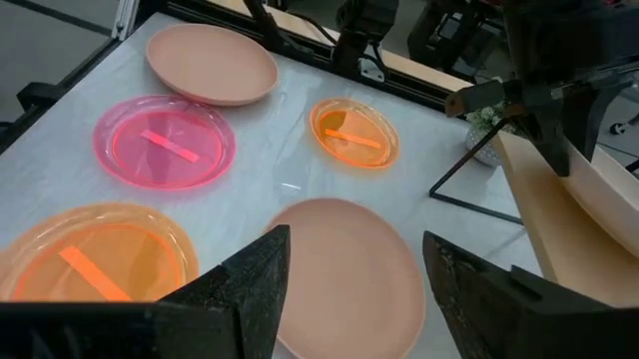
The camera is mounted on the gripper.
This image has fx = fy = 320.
Operator: Is 7.8 in more than the distance from the fingertips to the orange plate near column 353, row 133?
Robot: no
